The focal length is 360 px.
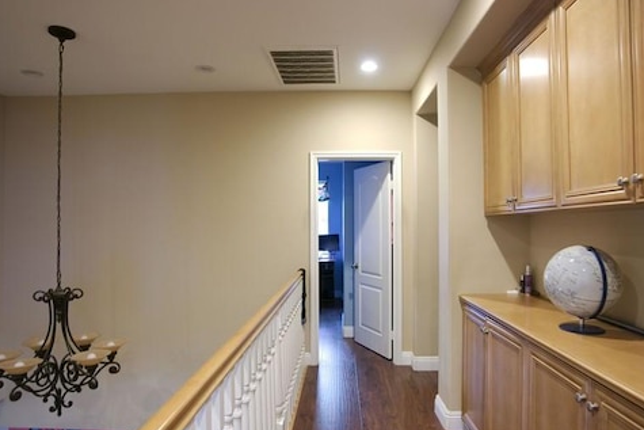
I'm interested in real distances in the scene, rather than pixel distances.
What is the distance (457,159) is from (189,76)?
259 cm

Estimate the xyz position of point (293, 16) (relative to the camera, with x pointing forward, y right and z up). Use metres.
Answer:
(2.48, -0.19, 1.34)

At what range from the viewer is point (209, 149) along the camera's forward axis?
384cm

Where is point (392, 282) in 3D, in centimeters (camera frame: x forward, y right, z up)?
(375, 75, -72)

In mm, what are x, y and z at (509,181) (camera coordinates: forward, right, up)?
(2132, 1131, 202)

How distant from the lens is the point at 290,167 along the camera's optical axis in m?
3.79

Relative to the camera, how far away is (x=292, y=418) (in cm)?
253

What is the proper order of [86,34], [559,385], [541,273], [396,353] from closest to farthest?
1. [559,385]
2. [541,273]
3. [86,34]
4. [396,353]

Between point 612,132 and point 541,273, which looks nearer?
point 612,132

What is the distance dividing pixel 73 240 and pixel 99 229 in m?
0.30

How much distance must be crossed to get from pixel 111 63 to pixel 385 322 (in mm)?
3580

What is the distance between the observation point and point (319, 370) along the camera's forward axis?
352cm

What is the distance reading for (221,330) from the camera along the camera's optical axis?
3733mm

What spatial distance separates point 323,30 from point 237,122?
1540 mm

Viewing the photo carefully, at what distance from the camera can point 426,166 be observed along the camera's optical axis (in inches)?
139

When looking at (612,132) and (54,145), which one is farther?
(54,145)

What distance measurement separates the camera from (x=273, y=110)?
3824 millimetres

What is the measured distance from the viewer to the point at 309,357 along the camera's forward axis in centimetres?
365

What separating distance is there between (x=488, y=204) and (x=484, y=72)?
0.91 m

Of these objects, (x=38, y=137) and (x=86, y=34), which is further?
(x=38, y=137)

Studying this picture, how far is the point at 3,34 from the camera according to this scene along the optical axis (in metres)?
2.75

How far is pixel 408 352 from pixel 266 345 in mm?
2324

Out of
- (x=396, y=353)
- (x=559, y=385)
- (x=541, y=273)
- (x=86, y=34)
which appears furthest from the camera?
(x=396, y=353)
